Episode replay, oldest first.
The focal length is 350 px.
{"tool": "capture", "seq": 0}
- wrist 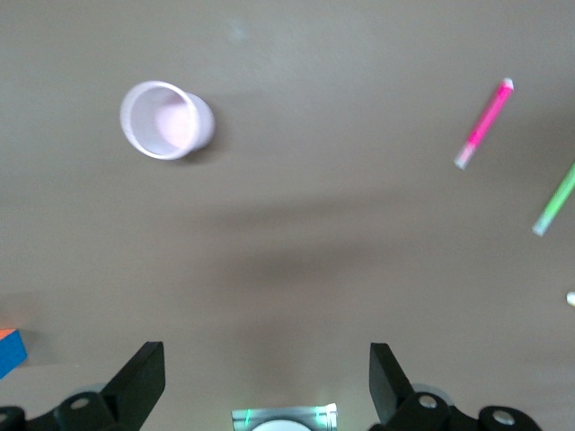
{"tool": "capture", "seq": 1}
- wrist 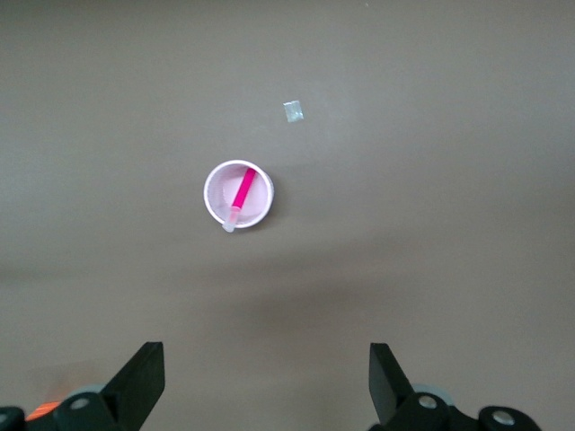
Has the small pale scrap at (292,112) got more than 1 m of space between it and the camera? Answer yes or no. no
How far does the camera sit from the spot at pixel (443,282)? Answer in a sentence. From the lens, the spot at pixel (443,282) is about 0.56 m away.
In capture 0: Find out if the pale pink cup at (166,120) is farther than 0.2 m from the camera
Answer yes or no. yes
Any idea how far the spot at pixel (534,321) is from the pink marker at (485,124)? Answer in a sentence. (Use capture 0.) distance from the spot at pixel (534,321) to the pink marker at (485,124) is roughly 0.35 m
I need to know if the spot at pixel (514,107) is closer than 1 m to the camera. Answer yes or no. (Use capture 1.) yes
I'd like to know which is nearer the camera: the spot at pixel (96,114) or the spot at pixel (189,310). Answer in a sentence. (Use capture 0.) Looking at the spot at pixel (96,114) and the spot at pixel (189,310), the camera sits closer to the spot at pixel (96,114).
